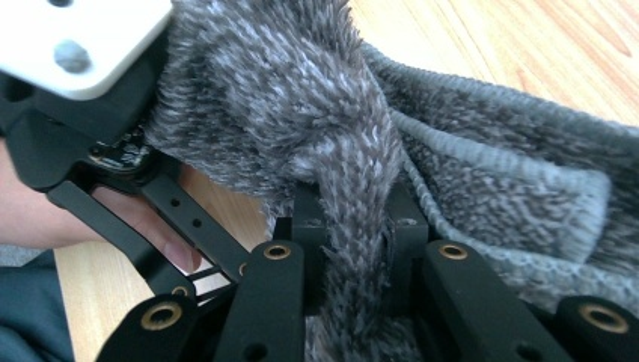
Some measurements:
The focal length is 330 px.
What's the z-distance of the wooden tabletop at 483,46 from the camera? 21.9 cm
How far off is the point at 89,49 from whoever took this picture? 7.0 cm
How distant is the point at 472,308 from the wooden tabletop at 483,46? 21.6 cm
Which one is less deep in the scene, the point at 80,195 or the point at 394,294? the point at 394,294
is the camera less than 10 cm away from the point at 472,308
True or false? true
Measure how far the point at 89,49 and the point at 394,294 are from each other. 8.7 cm
